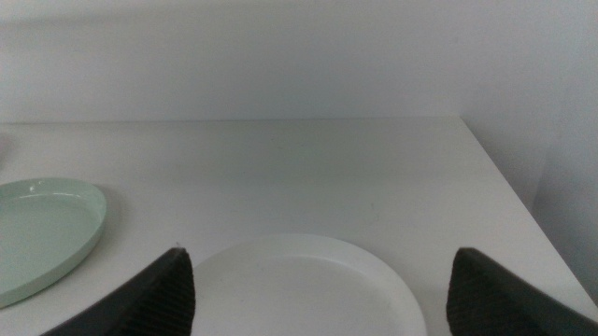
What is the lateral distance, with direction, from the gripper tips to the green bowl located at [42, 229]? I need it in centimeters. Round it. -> left: 25
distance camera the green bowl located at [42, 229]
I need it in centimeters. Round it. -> 41
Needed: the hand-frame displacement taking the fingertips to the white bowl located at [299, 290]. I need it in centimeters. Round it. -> left: 1, then down: 13, then forward: 17
